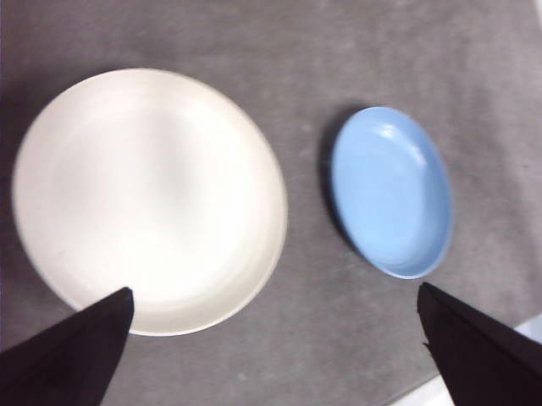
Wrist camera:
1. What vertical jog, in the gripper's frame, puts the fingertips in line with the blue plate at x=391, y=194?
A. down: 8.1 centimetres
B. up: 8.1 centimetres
A.
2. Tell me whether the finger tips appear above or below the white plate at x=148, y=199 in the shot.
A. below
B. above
A.
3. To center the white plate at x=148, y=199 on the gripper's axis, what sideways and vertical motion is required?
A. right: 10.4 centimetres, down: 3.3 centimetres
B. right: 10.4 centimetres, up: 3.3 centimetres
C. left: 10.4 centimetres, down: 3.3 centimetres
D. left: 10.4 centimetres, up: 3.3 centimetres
C.
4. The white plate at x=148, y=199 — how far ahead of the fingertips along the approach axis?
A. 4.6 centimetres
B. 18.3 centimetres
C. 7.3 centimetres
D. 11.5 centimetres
B.
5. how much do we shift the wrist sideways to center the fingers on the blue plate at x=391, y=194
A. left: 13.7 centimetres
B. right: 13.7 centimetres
B.
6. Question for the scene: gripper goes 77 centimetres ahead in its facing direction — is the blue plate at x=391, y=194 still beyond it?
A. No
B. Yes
A.
